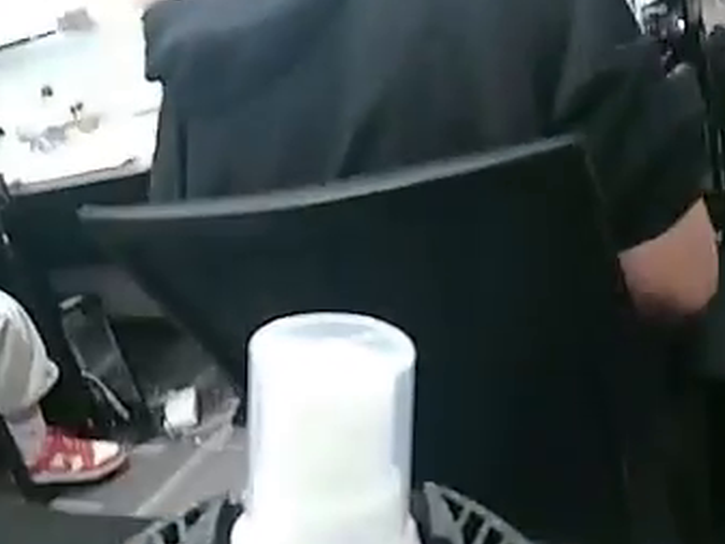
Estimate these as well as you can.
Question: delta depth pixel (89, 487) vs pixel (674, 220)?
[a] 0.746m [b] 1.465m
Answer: b

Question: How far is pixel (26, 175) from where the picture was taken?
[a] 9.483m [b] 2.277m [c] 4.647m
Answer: b

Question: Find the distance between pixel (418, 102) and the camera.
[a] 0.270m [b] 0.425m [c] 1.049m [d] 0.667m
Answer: d

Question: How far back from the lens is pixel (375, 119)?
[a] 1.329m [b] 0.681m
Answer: b

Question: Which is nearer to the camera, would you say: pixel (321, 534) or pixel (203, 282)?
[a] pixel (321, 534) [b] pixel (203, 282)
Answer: a

